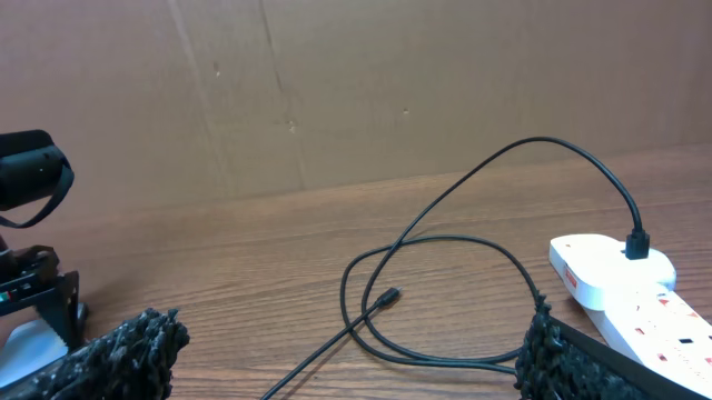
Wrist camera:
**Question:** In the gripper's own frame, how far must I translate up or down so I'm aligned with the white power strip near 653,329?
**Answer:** 12.0 cm down

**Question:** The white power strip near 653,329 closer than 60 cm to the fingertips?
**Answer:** Yes

